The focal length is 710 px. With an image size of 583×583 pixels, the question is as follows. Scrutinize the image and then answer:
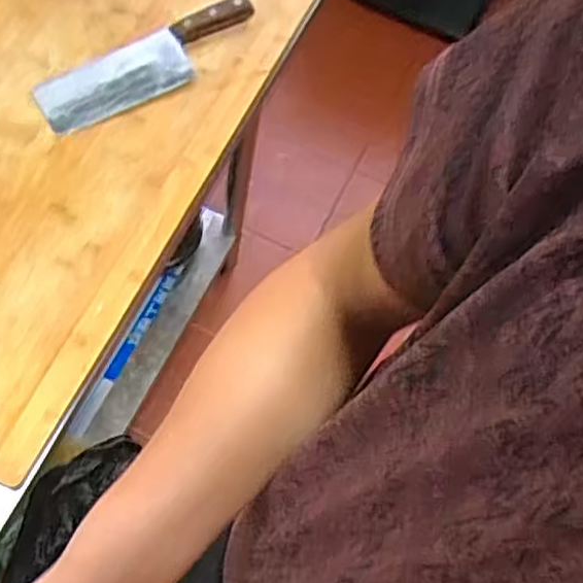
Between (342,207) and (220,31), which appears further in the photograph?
(342,207)

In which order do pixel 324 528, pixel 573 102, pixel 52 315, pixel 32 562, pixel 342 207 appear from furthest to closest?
pixel 342 207, pixel 32 562, pixel 52 315, pixel 324 528, pixel 573 102

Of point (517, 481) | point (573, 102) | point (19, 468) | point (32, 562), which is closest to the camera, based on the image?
point (573, 102)

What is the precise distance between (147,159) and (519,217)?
73.1cm

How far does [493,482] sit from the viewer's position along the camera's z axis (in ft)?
0.914

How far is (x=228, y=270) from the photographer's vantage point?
1775 millimetres

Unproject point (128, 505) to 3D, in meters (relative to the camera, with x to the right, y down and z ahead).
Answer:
(-0.097, 0.127, 0.397)

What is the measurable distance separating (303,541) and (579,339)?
0.651ft

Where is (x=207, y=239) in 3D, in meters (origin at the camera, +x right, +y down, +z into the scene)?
(-0.196, -0.111, 1.633)

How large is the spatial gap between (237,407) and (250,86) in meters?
0.681

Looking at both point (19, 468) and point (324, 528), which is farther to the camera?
point (19, 468)

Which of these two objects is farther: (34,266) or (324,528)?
(34,266)

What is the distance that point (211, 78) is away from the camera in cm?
101.2

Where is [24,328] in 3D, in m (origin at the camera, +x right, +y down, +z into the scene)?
(-0.313, 0.043, 0.797)

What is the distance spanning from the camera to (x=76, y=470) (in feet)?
3.390

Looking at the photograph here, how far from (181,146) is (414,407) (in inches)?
27.81

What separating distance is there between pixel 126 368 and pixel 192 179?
61.0 centimetres

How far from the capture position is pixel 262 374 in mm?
431

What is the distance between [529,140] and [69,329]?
643 mm

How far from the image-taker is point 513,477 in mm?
271

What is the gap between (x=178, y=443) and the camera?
0.416 metres

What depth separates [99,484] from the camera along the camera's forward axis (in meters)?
1.051

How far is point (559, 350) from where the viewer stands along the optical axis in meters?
0.253
